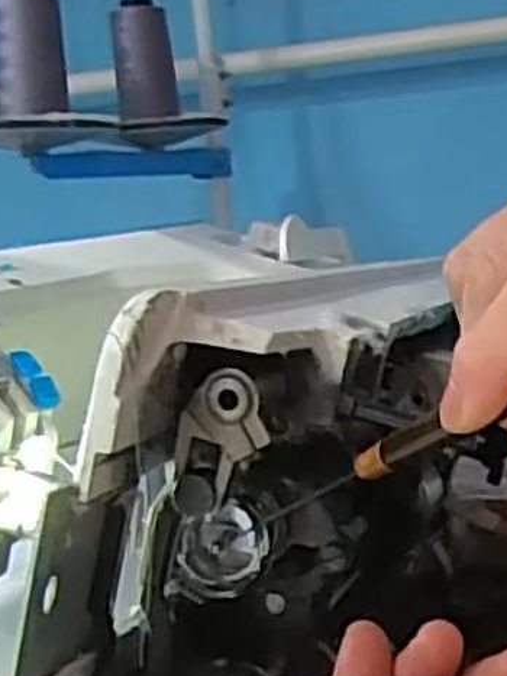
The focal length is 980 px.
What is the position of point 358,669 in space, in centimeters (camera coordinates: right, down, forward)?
(2.9, 9.1, 27.1)

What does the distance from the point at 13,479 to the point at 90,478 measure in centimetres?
9.2

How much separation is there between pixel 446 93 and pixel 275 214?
238 millimetres

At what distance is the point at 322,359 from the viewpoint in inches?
12.51

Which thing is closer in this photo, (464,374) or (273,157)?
(464,374)

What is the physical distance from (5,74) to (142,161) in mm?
144

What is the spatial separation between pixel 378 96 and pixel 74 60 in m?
0.386

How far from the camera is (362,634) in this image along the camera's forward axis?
276mm

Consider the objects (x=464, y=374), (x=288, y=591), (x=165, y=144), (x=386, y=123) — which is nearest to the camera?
(x=464, y=374)

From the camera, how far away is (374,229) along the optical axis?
1.139m

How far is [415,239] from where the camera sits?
3.745 ft

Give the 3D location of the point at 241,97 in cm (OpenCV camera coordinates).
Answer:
(-1.3, -26.1, 106.1)

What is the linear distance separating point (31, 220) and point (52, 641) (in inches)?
42.31

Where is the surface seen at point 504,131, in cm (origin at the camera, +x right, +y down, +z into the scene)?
(27.2, -22.4, 104.2)

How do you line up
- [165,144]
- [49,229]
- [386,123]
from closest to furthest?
[165,144]
[386,123]
[49,229]

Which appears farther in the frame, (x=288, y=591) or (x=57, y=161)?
(x=57, y=161)

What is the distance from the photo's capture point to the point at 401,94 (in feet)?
3.376

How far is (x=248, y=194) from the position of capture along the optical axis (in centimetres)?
111.0

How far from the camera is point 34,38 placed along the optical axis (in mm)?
691

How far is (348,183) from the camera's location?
3.620ft

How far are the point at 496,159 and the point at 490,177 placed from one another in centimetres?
2.2

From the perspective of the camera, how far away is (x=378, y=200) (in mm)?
1118

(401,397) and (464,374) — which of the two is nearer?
(464,374)
